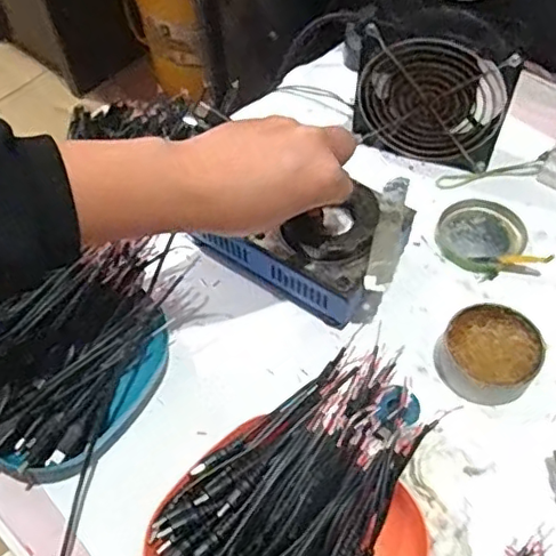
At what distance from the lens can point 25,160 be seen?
32.1 centimetres

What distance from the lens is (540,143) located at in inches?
22.34

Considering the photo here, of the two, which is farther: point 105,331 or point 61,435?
point 105,331

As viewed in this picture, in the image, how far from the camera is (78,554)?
1.246ft

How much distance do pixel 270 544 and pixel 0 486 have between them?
0.18 meters

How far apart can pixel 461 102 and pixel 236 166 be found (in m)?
0.24

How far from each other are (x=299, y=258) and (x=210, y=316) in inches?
3.20

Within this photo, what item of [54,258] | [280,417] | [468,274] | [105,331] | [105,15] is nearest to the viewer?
[54,258]

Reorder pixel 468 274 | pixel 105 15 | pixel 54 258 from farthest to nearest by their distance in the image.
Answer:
pixel 105 15 → pixel 468 274 → pixel 54 258

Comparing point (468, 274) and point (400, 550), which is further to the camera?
point (468, 274)

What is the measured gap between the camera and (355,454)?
0.37m

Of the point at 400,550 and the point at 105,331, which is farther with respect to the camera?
the point at 105,331

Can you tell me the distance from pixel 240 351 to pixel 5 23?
52.75 inches

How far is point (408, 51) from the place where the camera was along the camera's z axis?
1.592 feet

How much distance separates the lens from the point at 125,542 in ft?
1.25

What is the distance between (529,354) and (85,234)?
0.946ft

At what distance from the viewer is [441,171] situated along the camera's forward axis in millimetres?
549

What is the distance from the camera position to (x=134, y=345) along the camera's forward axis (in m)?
0.43

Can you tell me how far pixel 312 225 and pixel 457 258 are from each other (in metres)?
0.12

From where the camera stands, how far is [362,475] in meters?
0.37

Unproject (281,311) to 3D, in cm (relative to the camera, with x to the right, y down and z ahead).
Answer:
(0.2, 2.4, 47.6)

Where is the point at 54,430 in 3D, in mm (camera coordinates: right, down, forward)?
(-138, 94, 396)

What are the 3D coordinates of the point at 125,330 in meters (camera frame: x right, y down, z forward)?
(-0.102, 0.035, 0.431)
